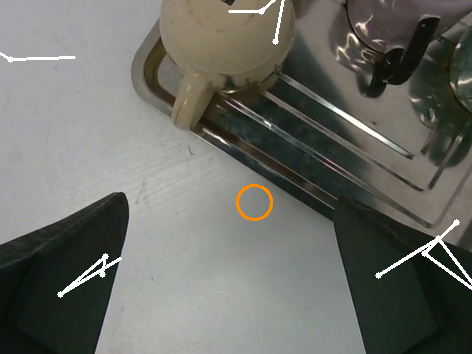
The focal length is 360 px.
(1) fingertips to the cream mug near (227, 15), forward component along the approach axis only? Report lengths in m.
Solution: 0.145
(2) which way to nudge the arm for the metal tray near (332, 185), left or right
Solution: right
